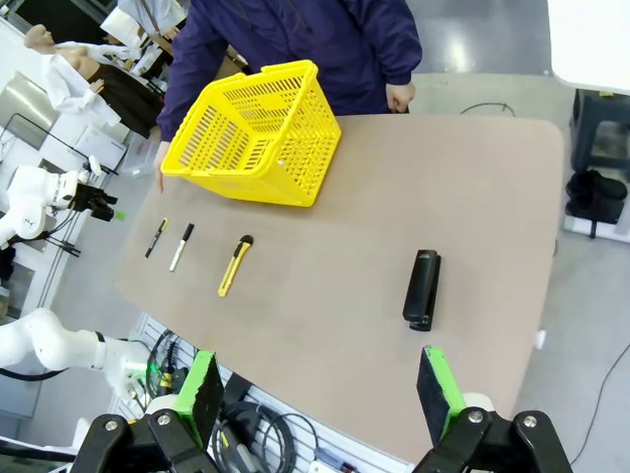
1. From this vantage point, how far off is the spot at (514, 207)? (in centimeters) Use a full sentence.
The spot at (514, 207) lies at roughly 51.5 centimeters from the camera.
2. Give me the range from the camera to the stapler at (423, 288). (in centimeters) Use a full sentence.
The estimated depth of the stapler at (423, 288) from the camera is 49.8 centimeters.
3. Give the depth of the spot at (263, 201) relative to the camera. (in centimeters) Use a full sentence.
The spot at (263, 201) has a depth from the camera of 79.0 centimeters.
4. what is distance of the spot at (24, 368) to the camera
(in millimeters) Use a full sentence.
The depth of the spot at (24, 368) is 2974 millimeters.
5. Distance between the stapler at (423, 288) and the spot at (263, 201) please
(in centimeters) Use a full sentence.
The actual distance between the stapler at (423, 288) and the spot at (263, 201) is close to 42.3 centimeters.
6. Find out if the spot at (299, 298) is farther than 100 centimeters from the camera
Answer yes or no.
No
